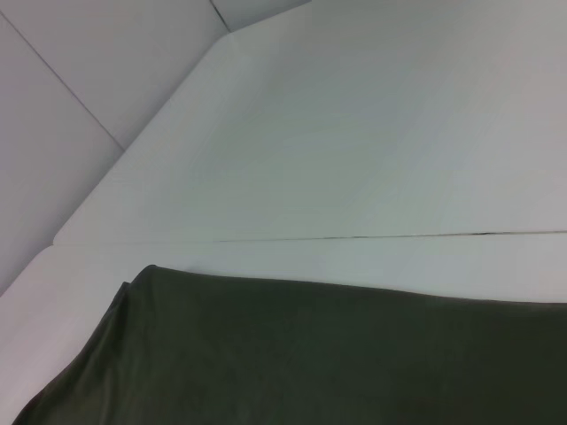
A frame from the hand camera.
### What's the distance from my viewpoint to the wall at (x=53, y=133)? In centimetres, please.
approximately 90.6 centimetres

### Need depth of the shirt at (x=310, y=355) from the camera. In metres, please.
approximately 0.411 metres

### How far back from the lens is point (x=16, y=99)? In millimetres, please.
approximately 857 millimetres

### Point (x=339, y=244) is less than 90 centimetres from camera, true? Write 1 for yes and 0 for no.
1

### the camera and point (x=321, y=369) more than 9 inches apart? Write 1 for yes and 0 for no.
1

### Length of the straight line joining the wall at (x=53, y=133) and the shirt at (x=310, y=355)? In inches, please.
approximately 27.1 inches

